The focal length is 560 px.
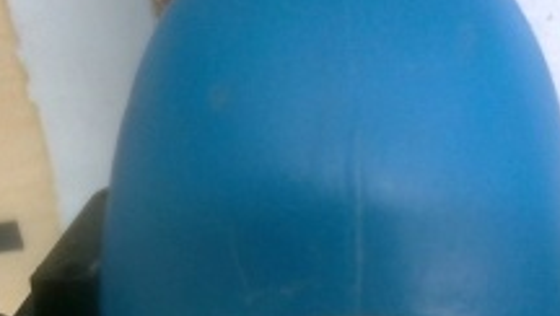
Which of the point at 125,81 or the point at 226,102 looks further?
the point at 125,81

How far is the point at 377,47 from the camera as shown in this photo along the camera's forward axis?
0.07 m

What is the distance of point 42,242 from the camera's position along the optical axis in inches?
15.17

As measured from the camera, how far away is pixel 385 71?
0.07m

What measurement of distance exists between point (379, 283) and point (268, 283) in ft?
0.04

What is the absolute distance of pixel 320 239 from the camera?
0.211 feet

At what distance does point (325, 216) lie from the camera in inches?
2.54

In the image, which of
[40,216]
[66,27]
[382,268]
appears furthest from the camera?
[40,216]

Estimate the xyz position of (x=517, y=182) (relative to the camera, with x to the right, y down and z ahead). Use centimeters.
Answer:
(2.9, 0.3, 7.2)

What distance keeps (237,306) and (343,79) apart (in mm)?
30

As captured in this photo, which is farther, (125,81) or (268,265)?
(125,81)

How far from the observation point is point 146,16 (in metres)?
0.34

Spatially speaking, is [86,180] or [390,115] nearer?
[390,115]

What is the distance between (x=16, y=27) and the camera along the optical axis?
34.4 centimetres

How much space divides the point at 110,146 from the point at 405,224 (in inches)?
12.50

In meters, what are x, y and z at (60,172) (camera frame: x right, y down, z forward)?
(-0.144, 0.010, 0.362)

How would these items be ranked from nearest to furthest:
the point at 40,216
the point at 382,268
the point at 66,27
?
the point at 382,268, the point at 66,27, the point at 40,216

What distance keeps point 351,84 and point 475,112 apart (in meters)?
0.02

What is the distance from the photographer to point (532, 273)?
0.07 m

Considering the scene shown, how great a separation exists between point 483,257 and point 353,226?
17 millimetres

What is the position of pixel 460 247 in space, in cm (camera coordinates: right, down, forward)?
(2.1, 1.1, 6.7)

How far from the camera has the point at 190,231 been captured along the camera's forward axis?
68 millimetres
